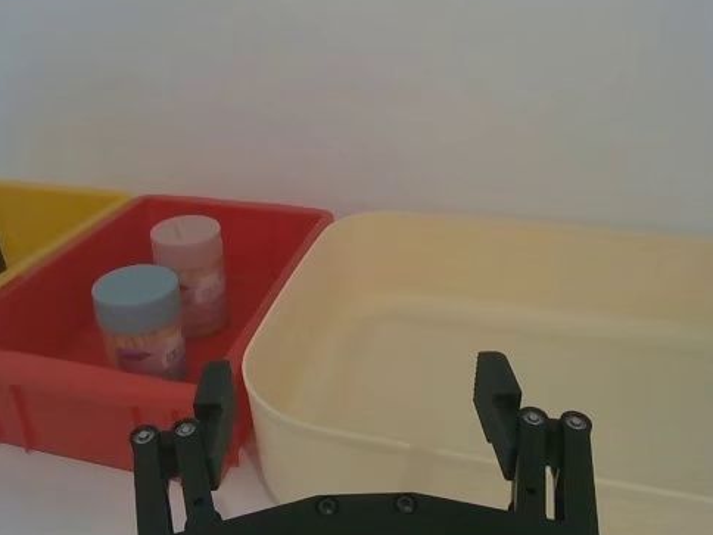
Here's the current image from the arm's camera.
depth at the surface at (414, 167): 0.48 m
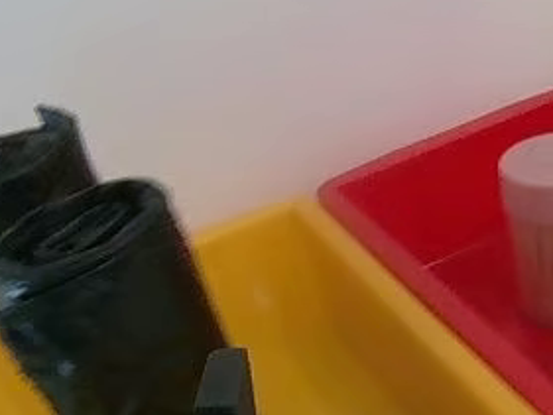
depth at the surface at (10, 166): 0.24 m
